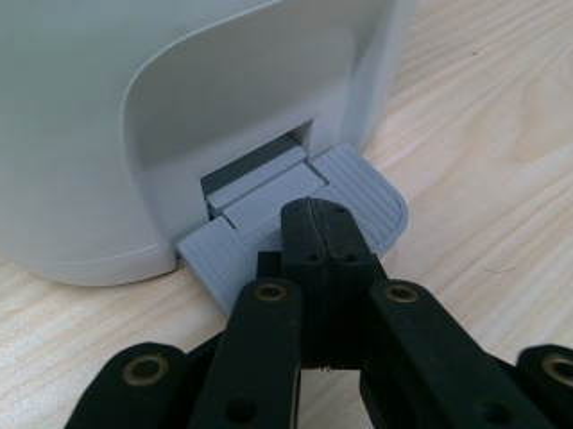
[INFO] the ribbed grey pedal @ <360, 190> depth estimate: 0.128 m.
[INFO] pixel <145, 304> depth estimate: 0.120 m.
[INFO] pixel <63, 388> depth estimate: 0.105 m.
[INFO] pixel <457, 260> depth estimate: 0.128 m.
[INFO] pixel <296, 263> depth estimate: 0.078 m.
